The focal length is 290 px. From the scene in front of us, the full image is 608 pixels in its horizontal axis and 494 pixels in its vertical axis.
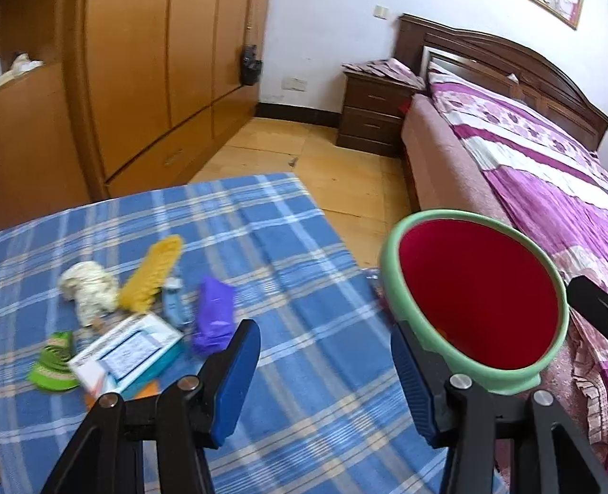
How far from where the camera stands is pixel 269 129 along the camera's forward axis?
1.932 m

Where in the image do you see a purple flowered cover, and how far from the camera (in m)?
(570, 202), 0.677 m

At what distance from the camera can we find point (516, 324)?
319mm

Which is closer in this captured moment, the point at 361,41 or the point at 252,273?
the point at 252,273

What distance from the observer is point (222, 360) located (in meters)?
0.090

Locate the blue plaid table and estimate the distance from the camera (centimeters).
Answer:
(284, 412), 19.2 centimeters

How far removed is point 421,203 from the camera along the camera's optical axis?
114.3cm

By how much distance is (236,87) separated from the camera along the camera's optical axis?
152.5 centimetres

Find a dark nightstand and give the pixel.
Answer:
[375,112]

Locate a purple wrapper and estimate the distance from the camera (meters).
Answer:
[213,311], 0.226 meters

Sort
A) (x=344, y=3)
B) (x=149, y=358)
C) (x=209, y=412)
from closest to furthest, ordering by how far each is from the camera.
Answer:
(x=209, y=412) → (x=149, y=358) → (x=344, y=3)

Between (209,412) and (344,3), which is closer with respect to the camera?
(209,412)

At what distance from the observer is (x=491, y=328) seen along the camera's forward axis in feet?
1.221

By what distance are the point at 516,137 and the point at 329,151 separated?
112.9 cm

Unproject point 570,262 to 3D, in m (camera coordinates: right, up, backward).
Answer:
(0.540, -0.030, -0.410)

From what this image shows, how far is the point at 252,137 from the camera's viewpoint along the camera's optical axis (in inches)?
72.05

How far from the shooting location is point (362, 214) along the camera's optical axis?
1326mm

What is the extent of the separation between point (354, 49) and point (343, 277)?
6.446ft

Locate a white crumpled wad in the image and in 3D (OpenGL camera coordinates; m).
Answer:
(88,288), at (-0.195, -0.036, -0.208)

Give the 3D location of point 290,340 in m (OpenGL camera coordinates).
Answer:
(-0.012, -0.079, -0.238)

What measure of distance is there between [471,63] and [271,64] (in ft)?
4.629

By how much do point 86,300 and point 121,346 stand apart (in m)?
0.071
